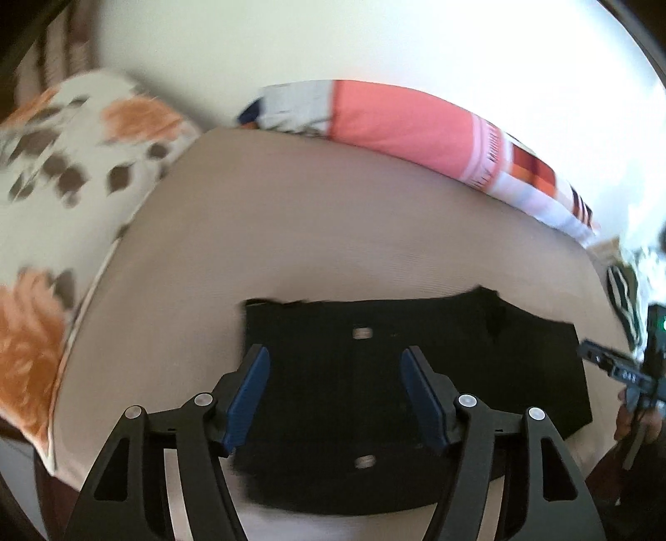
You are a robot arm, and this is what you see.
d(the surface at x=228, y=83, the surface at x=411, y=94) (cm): 40
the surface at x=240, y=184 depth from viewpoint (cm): 34
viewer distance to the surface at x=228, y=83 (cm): 41
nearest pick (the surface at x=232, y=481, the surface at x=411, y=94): surface at x=232, y=481
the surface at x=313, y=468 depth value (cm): 16
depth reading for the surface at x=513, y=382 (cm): 25
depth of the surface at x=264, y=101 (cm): 42
